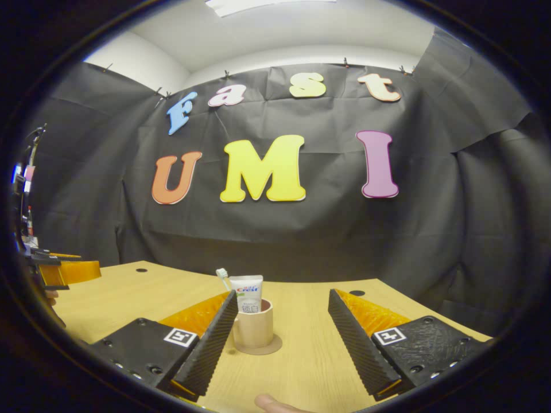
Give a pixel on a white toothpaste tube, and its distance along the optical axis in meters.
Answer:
[247, 292], 0.249 meters

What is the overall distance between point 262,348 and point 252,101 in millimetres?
1184

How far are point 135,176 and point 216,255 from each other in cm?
82.4

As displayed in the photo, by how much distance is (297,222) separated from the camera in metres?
0.68

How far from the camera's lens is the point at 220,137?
34.02 inches

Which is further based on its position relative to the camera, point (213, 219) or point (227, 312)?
point (213, 219)

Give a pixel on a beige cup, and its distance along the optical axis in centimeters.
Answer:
[255,324], 24.4 centimeters

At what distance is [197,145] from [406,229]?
108.2 centimetres

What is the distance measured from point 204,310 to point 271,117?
0.94 meters

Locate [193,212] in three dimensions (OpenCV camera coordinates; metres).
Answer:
(-0.370, 0.029, 0.773)

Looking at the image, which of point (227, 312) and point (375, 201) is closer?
point (227, 312)

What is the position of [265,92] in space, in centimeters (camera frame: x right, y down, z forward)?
(-6.8, -75.7, 87.9)

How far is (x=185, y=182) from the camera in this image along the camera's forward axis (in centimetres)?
82.9

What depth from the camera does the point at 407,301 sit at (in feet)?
1.20

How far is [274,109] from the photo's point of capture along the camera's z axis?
842 mm

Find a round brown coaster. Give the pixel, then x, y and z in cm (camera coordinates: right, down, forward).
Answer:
(271,348), at (-1.4, 31.2, 25.3)

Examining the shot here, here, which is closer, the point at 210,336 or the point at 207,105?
the point at 210,336

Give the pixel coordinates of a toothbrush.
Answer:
(222, 276)

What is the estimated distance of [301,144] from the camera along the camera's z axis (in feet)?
2.47

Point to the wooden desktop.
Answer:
(305, 367)

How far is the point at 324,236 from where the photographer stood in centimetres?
65.4

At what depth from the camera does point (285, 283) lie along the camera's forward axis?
656 millimetres
